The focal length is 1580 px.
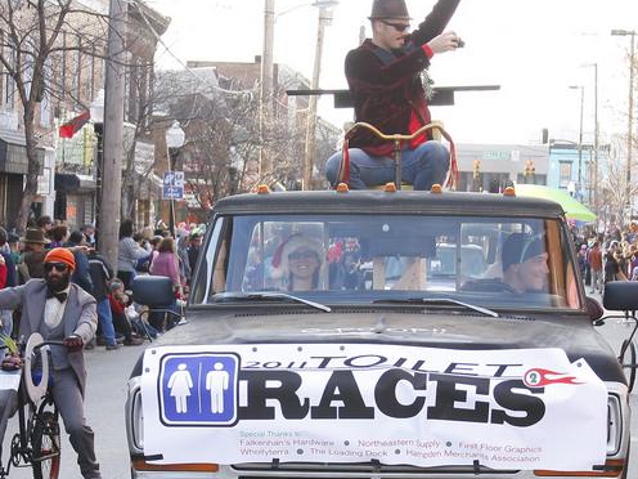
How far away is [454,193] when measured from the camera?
29.0 feet

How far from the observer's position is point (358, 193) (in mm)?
8827

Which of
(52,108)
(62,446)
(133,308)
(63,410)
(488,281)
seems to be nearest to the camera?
(488,281)

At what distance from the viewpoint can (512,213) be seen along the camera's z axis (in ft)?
28.2

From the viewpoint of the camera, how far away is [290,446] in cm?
683

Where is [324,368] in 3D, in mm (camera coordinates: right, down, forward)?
(25, 564, 6868)

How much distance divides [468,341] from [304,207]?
1.86 meters

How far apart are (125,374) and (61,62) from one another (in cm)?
1787

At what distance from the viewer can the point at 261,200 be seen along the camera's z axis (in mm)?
8736

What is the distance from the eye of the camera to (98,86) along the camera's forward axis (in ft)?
152

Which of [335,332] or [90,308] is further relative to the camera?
[90,308]

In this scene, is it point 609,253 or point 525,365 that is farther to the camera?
point 609,253

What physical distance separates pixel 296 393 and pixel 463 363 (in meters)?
0.75

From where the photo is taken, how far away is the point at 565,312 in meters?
8.27

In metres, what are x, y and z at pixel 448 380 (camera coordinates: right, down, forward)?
(0.56, 0.61, 6.82)

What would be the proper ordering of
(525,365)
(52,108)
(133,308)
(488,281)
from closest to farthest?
(525,365)
(488,281)
(133,308)
(52,108)

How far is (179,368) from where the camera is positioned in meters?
6.98

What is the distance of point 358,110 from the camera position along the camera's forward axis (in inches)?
468

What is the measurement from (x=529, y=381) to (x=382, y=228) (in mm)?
1955

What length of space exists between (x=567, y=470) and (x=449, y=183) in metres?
4.87

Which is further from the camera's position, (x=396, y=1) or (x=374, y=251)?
(x=396, y=1)

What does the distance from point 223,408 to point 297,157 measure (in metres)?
55.0

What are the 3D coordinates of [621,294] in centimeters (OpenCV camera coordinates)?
(171, 31, 887)
